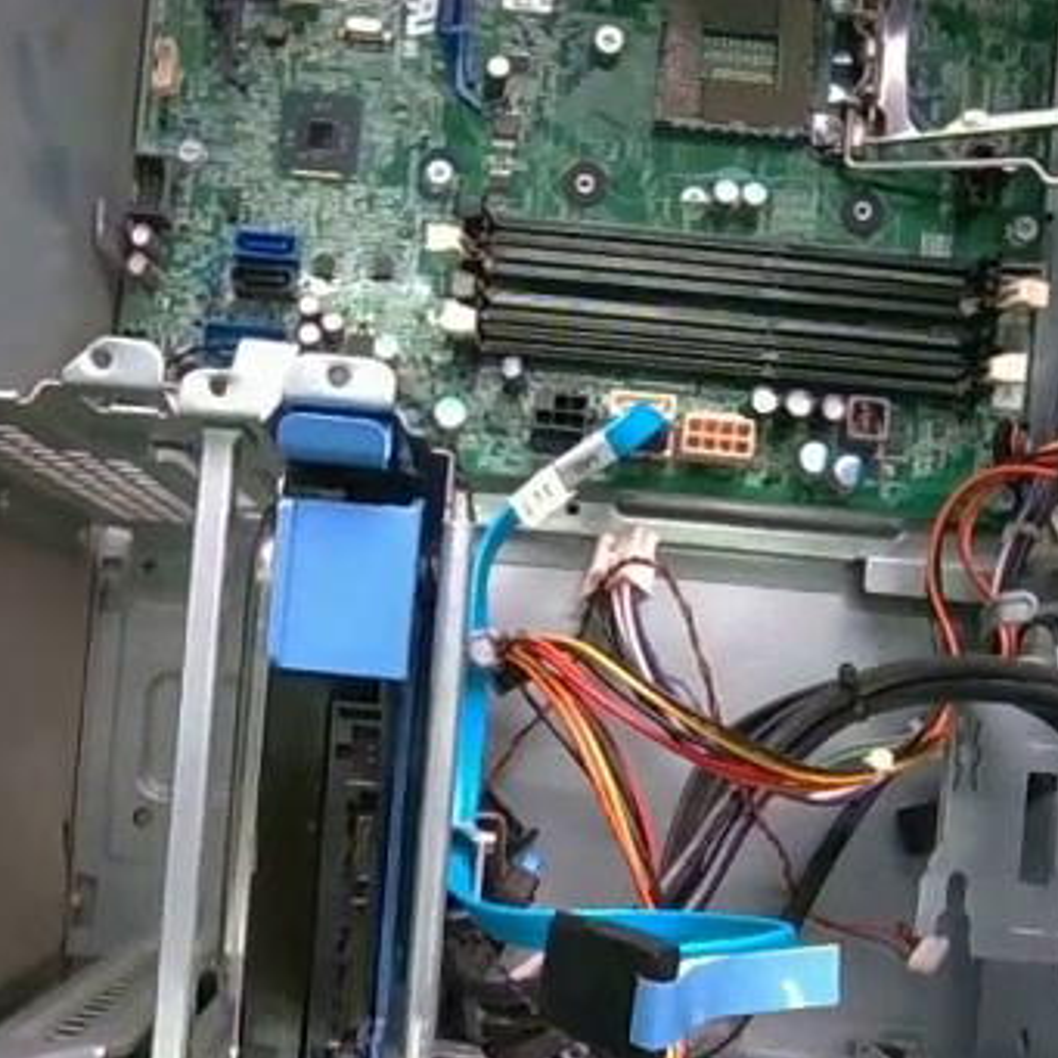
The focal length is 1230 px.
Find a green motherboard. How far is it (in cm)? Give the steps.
Pixel: (476, 125)
Edge pixels: (130, 217), (1042, 235)
Span in the image = √((1042 − 130)² + (235 − 217)²) = 912 px
True span ≈ 24.3 cm
Depth = focal length × true span ÷ span in the image = 1230 × 24.3 ÷ 912 = 32.8 cm
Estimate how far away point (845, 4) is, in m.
0.329
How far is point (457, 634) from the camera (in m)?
0.199
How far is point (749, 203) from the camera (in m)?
0.323
